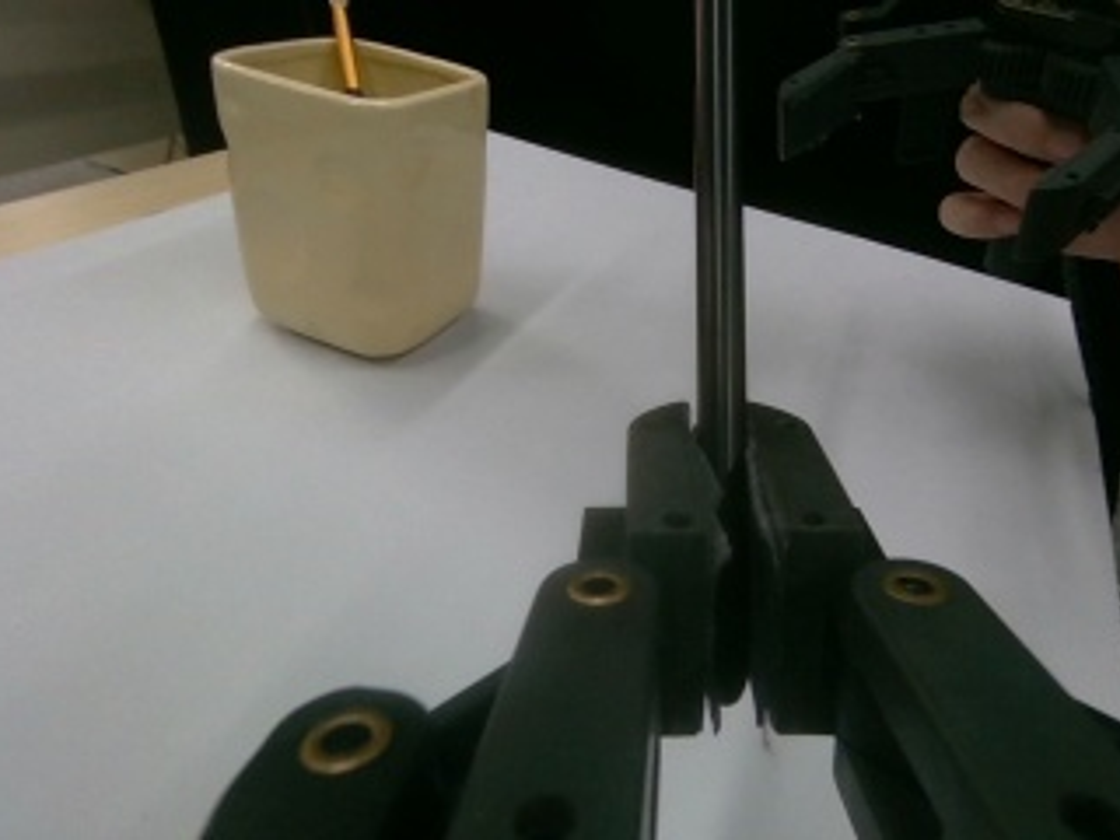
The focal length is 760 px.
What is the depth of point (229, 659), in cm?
20.3
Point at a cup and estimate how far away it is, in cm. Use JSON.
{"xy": [355, 166], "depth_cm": 27.1}
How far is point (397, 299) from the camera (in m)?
0.308
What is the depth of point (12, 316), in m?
0.310
